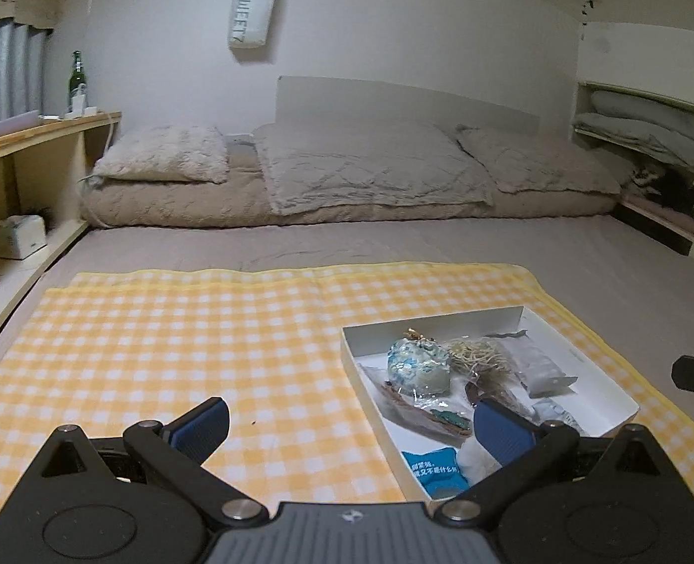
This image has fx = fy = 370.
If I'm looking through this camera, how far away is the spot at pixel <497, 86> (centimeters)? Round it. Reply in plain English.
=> The z-distance from the camera to the spot at pixel <497, 86> is 135 centimeters.
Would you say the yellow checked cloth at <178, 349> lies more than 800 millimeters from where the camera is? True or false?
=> false
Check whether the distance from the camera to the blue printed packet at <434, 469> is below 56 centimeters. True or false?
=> true
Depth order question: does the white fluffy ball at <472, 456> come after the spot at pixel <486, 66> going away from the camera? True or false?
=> false
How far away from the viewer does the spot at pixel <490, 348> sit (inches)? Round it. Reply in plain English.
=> From the viewpoint of this photo, the spot at pixel <490, 348> is 19 inches away.
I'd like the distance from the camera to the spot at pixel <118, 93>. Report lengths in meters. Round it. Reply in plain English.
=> Measured from the camera, the spot at pixel <118, 93> is 1.00 meters away.
